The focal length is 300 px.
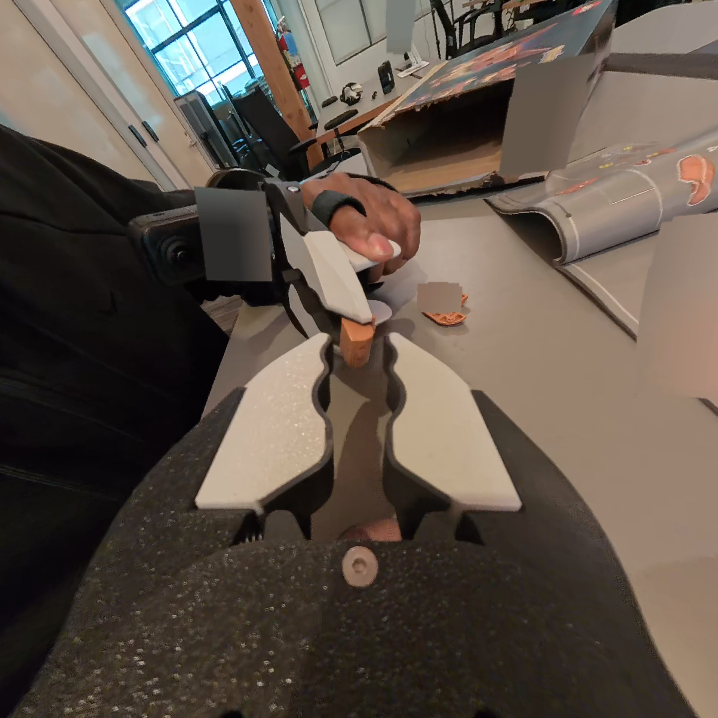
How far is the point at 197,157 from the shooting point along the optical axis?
3311 mm

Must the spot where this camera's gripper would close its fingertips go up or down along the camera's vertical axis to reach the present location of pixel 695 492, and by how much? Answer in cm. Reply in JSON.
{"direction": "down", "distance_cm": 6.4}

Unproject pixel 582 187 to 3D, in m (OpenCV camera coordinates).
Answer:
(0.161, -0.123, 0.217)

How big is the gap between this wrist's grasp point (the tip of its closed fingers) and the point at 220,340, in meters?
0.263

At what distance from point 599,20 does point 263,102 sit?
2220mm

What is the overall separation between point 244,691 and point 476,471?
2.16 inches

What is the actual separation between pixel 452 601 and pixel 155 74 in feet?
15.314

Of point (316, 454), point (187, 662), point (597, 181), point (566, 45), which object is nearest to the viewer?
point (187, 662)

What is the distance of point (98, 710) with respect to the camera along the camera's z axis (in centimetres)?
3.6

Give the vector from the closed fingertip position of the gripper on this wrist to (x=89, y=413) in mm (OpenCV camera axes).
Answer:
(-175, 45, 51)

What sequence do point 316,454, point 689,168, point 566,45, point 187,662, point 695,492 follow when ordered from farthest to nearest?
point 566,45 → point 689,168 → point 695,492 → point 316,454 → point 187,662

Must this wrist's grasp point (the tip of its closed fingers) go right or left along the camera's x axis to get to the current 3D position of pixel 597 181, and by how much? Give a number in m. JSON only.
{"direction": "right", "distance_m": 0.170}

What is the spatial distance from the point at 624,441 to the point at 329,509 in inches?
6.03

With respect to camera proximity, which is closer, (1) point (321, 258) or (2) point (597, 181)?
(1) point (321, 258)

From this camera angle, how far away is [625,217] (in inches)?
7.67

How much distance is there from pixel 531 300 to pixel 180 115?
14.597ft

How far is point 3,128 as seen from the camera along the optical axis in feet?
0.748

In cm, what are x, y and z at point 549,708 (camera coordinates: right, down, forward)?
(2.3, 4.3, 3.7)

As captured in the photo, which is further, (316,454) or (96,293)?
(96,293)

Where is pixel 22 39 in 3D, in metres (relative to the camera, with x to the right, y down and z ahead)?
(-2.165, -2.061, 1.941)

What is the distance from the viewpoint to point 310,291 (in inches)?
7.70

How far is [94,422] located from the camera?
196 millimetres

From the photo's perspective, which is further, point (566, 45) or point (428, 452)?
point (566, 45)

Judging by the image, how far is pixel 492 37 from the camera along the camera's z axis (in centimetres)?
320.2

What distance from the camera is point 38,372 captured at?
0.596 feet

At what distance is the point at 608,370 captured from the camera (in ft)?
0.543
